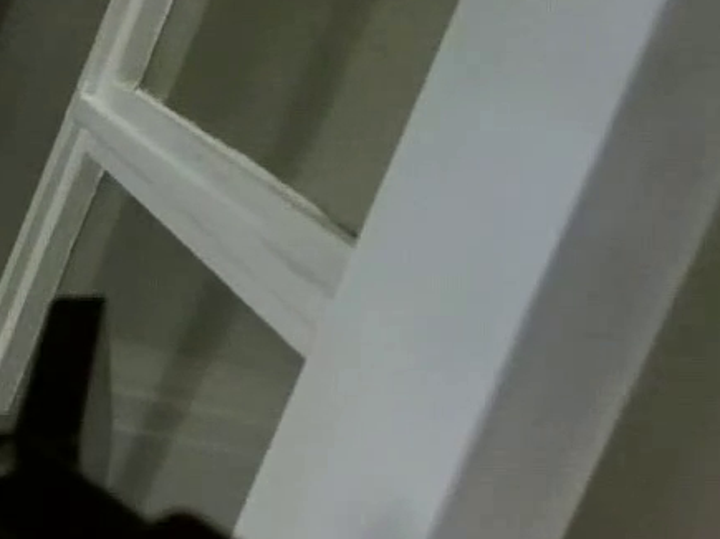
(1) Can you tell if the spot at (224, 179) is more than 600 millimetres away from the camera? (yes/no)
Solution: No
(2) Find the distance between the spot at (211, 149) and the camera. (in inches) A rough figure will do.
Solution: 13 inches
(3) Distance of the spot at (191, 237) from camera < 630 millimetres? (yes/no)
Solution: Yes
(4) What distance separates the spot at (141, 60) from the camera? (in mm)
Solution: 404 millimetres
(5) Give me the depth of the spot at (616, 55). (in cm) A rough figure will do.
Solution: 18 centimetres
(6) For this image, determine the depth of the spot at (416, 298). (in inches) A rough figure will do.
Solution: 8 inches
